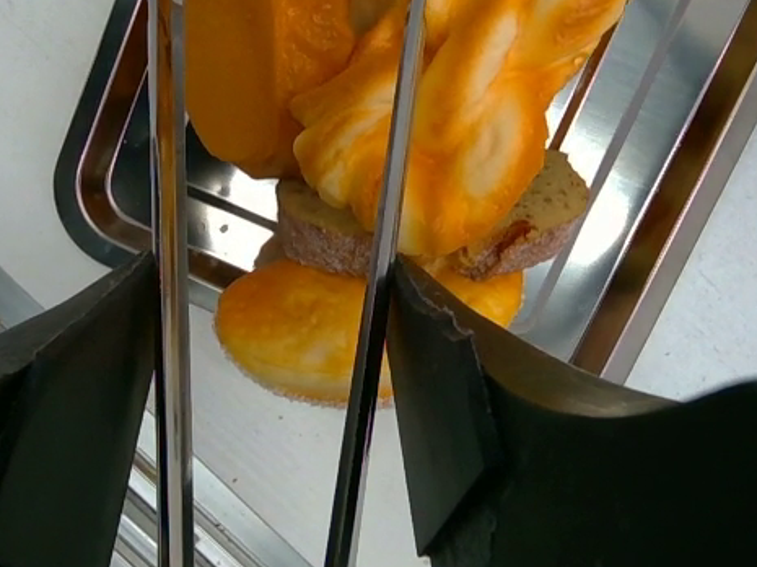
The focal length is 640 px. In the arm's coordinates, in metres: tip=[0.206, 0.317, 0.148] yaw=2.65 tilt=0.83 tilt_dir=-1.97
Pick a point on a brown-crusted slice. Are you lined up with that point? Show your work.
Brown-crusted slice: at (319, 235)
Where the gripper would land if lowered vertically: (302, 232)
Offset right in the picture ≈ 0.006 m
Offset up in the picture ≈ -0.001 m
Picture right, in the arm's axes = (cos(yaw), sin(yaw)) = (cos(2.65), sin(2.65)) = (-0.882, 0.472)
Picture up, in the arm's axes = (-sin(yaw), cos(yaw)) = (-0.472, -0.882)
Move = offset right * picture right + offset up * picture up = 0.006 * (-0.882, 0.472) + (-0.001) * (-0.472, -0.882) = (-0.005, 0.004) m
New position = tip + move = (0.206, 0.317) + (-0.005, 0.004) = (0.201, 0.321) m
Distance to move = sqrt((-0.005)^2 + 0.004^2) = 0.006 m
Lined up (within 0.02 m)? 0.006 < 0.02, so yes
